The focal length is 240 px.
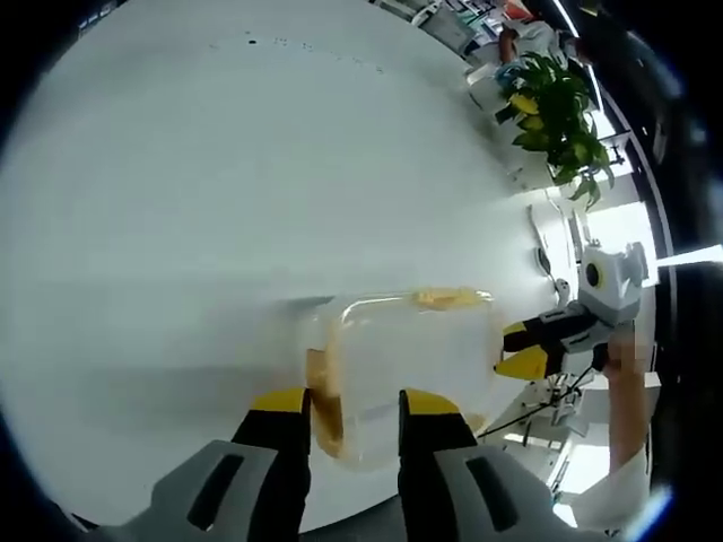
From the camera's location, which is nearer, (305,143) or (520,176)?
(305,143)

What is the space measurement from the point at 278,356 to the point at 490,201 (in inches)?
15.62

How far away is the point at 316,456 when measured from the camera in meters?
0.160

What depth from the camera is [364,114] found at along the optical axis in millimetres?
236

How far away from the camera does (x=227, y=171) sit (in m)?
0.157

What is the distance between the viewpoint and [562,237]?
2.249 ft

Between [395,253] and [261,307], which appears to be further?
[395,253]

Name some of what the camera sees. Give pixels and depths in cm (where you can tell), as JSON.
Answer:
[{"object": "white desk", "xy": [203, 182], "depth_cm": 14.7}, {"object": "broad white bench", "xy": [226, 169], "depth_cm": 15.7}, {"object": "green leafy plant", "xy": [560, 113]}]

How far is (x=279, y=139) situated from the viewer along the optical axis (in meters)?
0.182

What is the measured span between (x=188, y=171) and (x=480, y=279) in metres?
0.356

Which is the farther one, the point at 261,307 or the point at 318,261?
the point at 318,261

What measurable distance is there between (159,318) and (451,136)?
0.447 metres

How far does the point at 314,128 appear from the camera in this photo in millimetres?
201

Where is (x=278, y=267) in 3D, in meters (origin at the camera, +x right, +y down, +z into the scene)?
(-0.060, -0.009, 0.173)

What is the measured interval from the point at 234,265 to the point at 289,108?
0.167 meters

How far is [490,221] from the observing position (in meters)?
0.342

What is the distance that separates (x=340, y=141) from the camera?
21.4cm

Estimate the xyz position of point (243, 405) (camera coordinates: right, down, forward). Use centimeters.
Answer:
(-8.5, 9.4, 14.5)
